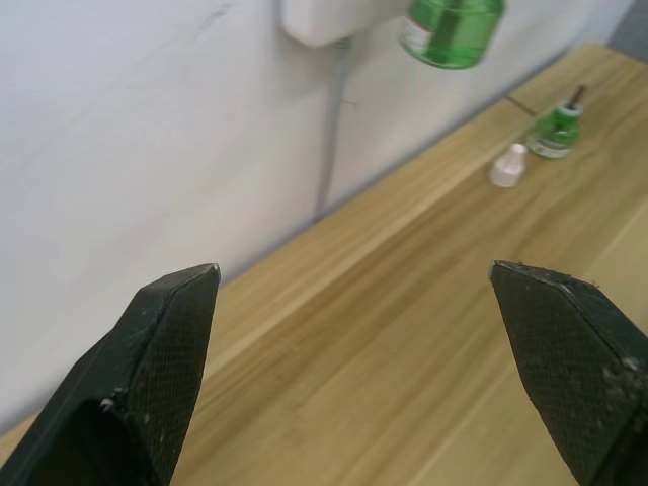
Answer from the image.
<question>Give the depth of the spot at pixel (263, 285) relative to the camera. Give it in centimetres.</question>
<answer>31.7 centimetres</answer>
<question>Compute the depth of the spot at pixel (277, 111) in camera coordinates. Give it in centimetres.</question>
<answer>24.5 centimetres</answer>
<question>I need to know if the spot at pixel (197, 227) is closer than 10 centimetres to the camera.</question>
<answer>no</answer>
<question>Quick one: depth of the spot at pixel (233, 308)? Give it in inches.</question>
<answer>12.0 inches</answer>
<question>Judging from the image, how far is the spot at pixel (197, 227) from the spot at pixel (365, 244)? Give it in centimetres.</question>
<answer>14.6 centimetres</answer>
